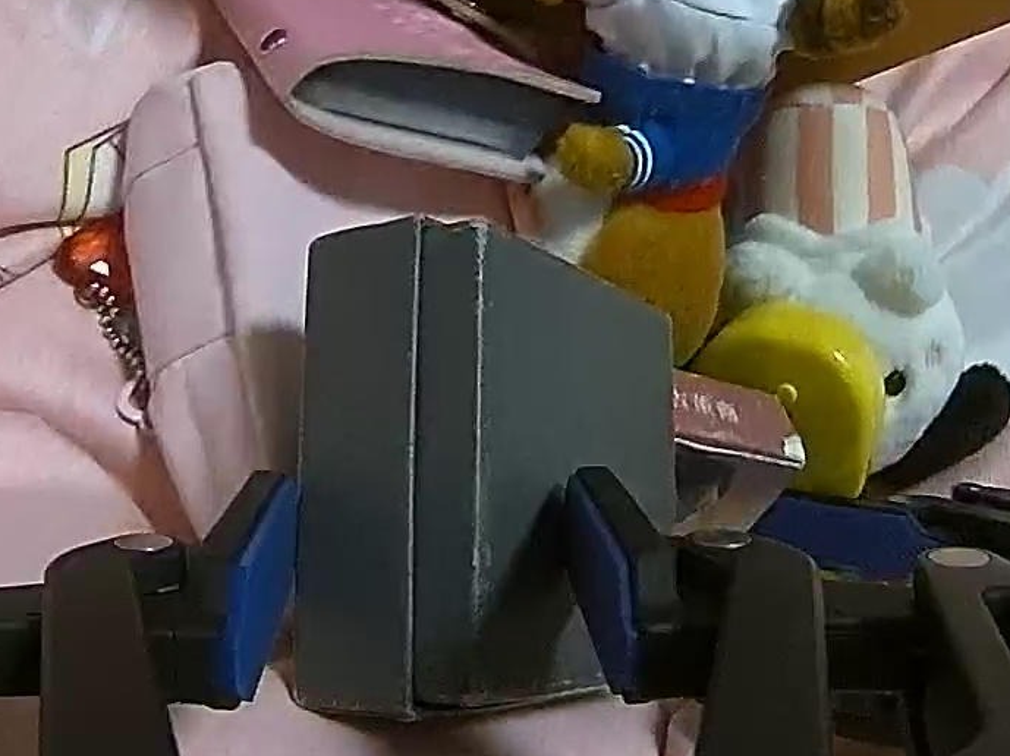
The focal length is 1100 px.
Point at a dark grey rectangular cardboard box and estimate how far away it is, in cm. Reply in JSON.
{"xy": [461, 428], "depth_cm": 14.5}
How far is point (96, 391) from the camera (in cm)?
21.9
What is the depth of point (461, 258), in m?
0.154
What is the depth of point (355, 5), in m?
0.236
